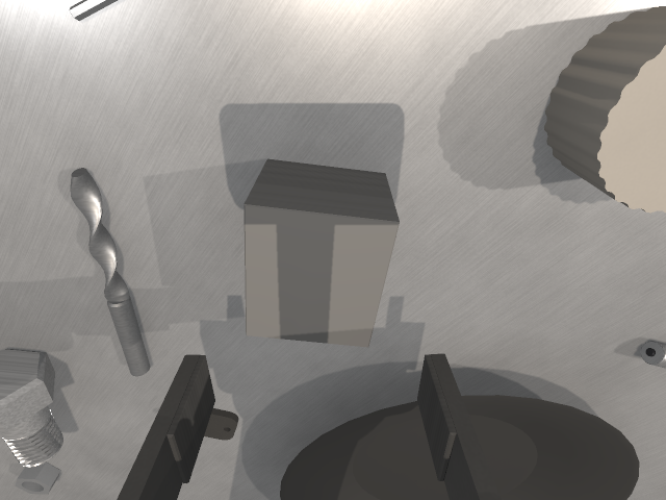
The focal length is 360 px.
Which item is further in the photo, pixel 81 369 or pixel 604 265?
pixel 81 369

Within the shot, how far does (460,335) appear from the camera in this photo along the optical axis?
162 mm

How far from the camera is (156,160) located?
0.397ft

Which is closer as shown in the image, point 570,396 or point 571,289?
point 571,289

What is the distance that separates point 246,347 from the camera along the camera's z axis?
16.9cm

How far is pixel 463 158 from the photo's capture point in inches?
4.68

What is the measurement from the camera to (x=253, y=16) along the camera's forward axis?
98 mm

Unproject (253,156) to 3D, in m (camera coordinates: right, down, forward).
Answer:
(-0.026, -0.031, 0.120)

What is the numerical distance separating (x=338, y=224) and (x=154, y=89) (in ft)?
0.23

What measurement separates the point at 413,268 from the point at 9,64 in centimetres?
14.6

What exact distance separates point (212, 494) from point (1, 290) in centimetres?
18.7

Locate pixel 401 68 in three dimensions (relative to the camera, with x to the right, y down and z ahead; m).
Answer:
(0.020, -0.053, 0.105)

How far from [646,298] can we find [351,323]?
0.425 feet

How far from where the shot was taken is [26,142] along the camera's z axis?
0.388ft

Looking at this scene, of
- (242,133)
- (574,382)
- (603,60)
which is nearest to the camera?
(603,60)

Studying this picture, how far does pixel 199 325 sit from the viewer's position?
0.16 m

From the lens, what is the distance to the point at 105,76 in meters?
0.11

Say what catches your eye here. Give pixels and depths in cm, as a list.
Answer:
- bolt (22, 405): 15.6 cm
- cap (616, 111): 8.4 cm
- block (316, 252): 9.7 cm
- plate (509, 439): 19.8 cm
- key (222, 424): 19.7 cm
- nut (40, 476): 22.2 cm
